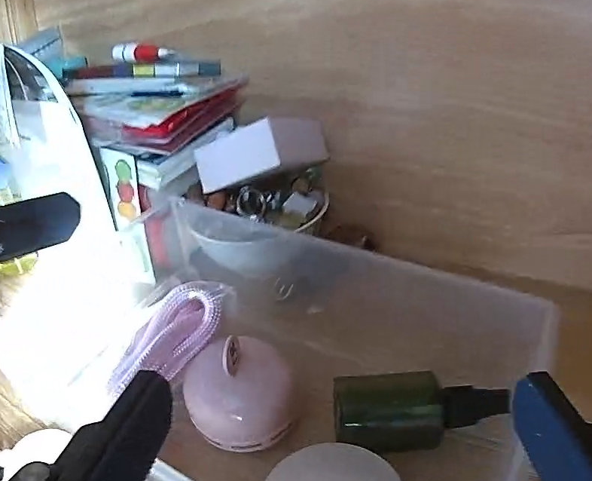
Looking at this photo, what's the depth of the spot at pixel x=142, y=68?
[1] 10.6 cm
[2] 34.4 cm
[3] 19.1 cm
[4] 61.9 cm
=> 2
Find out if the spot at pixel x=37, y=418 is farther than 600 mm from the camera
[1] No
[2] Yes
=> 1
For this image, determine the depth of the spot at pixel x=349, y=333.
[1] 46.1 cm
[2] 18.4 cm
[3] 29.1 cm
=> 3
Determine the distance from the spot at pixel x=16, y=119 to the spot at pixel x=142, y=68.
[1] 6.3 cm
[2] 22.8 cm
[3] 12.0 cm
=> 3
